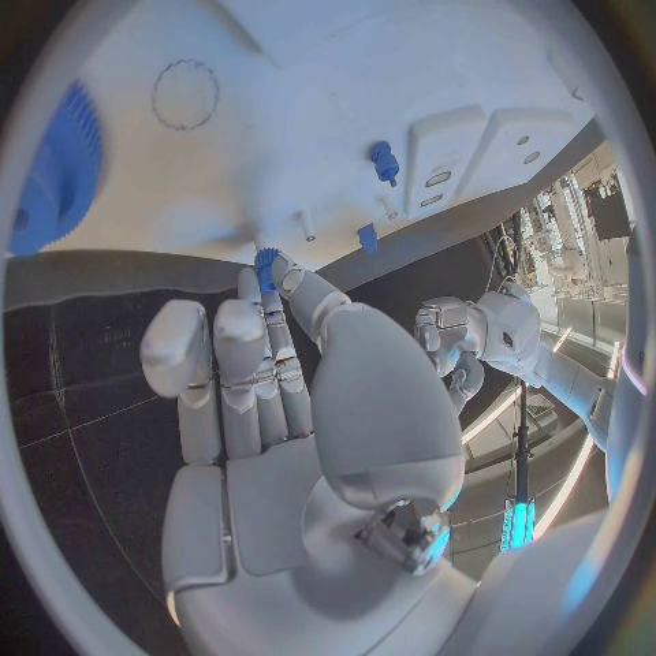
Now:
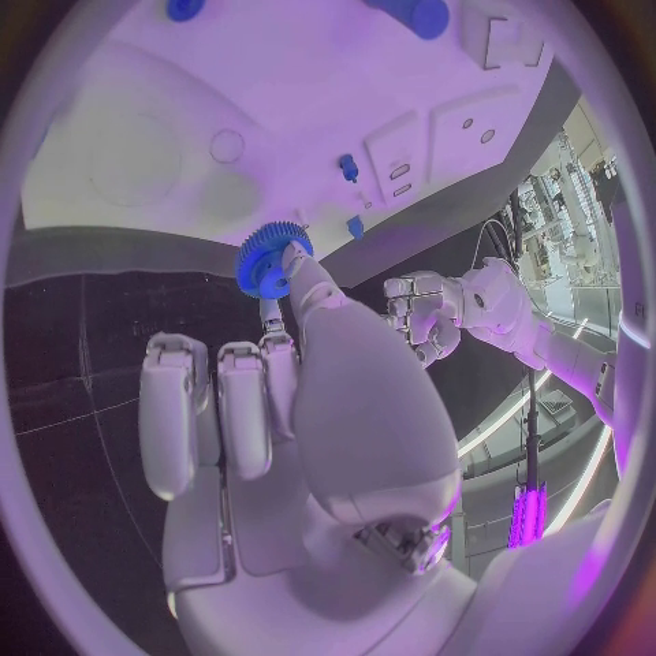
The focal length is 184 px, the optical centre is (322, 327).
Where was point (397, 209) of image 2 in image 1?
[414, 219]
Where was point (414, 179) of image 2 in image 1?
[448, 190]
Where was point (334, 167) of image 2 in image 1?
[361, 158]
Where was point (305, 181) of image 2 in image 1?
[318, 173]
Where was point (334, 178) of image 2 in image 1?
[357, 174]
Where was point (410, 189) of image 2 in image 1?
[439, 200]
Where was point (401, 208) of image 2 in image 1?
[418, 218]
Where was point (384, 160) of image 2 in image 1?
[428, 162]
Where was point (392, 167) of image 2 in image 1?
[434, 172]
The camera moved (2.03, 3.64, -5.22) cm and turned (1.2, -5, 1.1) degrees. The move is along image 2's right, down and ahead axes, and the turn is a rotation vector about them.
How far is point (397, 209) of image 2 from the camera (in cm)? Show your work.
In image 1: (414, 219)
Lens distortion: too large to triangulate
Depth by eye ≈ 25.8 cm
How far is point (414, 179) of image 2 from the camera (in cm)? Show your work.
In image 1: (448, 190)
Lens distortion: too large to triangulate
Depth by eye ≈ 18.0 cm
